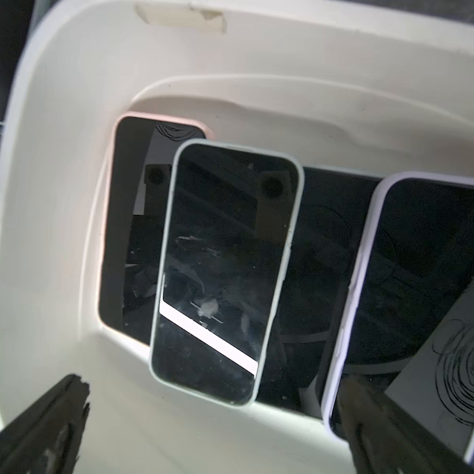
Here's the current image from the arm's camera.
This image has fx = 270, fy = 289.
Vertical misalignment, gripper frame, to the overlapping phones at (224, 267): how much and which way? 3 mm up
So how far away from us is the overlapping phones at (224, 267) in this picture? 155 mm
How far is the overlapping phones at (224, 267) laterally from where the fingertips are? 5 mm right
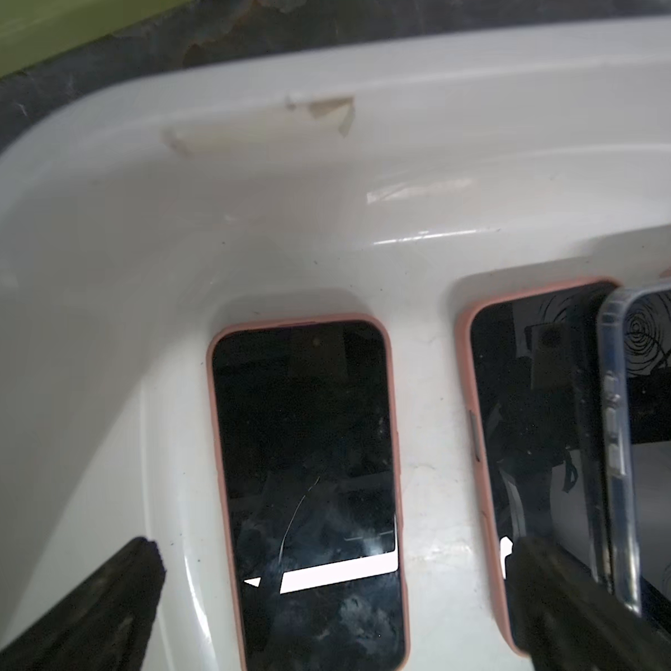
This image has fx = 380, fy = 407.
So how far away from us is the pink-cased phone at (306, 482) in this picture? 156 mm
How far is the pink-cased phone at (306, 482) laterally from where the fingertips are? 12 mm left
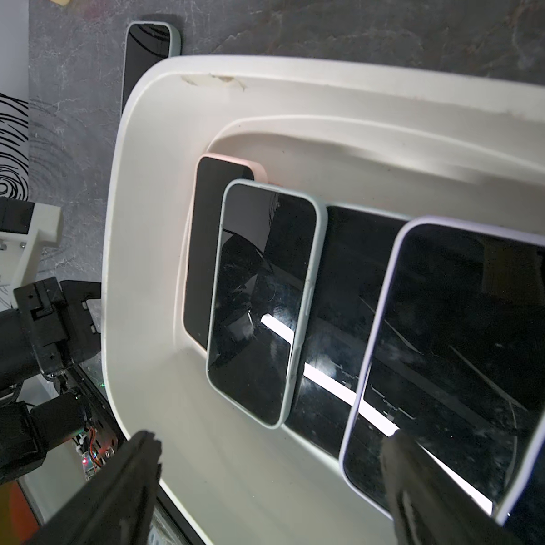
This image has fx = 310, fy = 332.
So how far away from us is the lilac-cased phone at (472, 358) in this picture? 135 mm
How far is the lilac-cased phone at (472, 358) laterally from where the fingertips are? 88 mm right
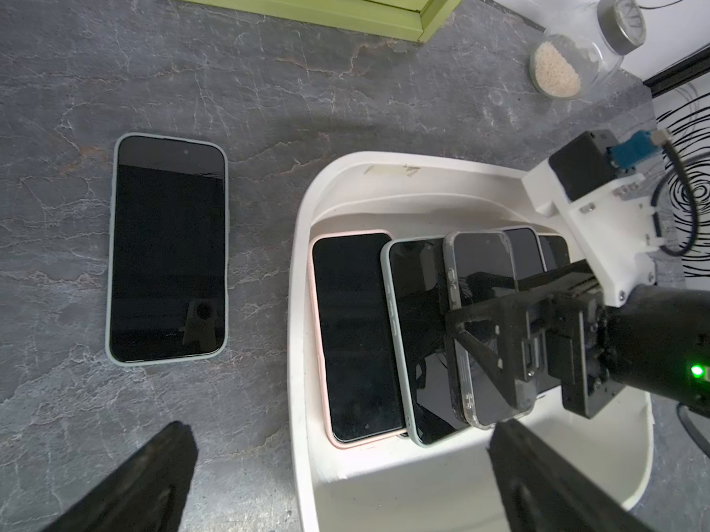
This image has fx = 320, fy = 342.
So how far away from us is the grey-green-cased phone at (166, 248) in this picture? 226 mm
How far is the grey-green-cased phone at (166, 248) laterally from where the fingertips are? 123 mm left
